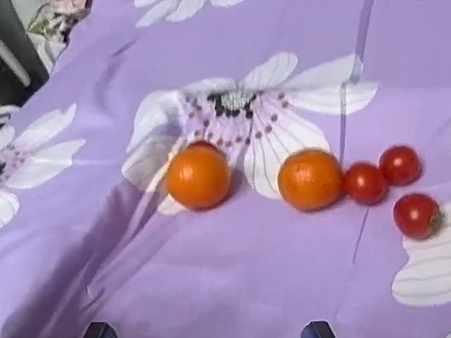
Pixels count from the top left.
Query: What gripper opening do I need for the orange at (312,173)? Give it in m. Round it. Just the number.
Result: 0.04
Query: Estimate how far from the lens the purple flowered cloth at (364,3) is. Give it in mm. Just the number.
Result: 506
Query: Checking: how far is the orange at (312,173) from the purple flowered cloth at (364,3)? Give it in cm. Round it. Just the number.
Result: 37
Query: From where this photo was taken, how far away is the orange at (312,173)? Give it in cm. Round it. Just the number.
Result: 27
